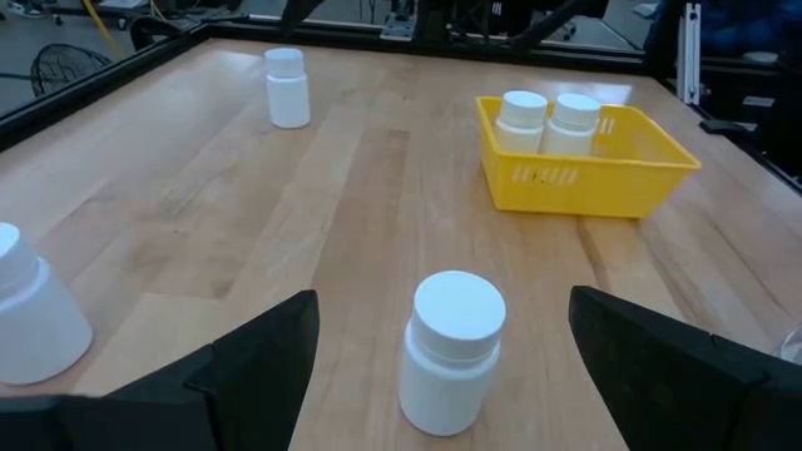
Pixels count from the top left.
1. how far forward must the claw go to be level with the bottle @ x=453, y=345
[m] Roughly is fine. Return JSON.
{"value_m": 0.03}
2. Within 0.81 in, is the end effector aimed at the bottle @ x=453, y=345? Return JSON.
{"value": false}
